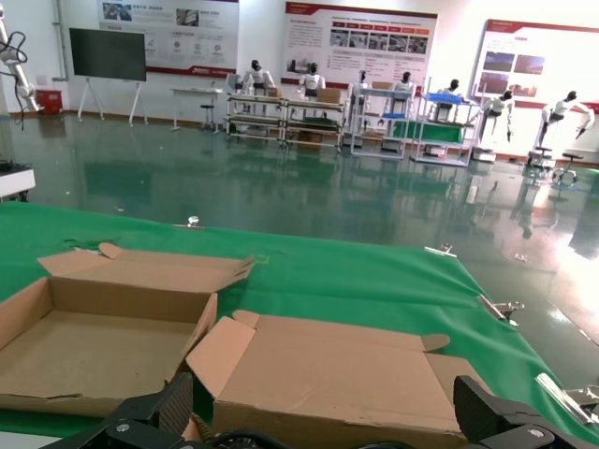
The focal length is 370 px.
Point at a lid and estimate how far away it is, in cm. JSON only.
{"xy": [138, 268], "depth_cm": 62.6}
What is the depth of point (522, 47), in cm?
554.4
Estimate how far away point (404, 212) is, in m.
3.558
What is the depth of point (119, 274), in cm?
57.8
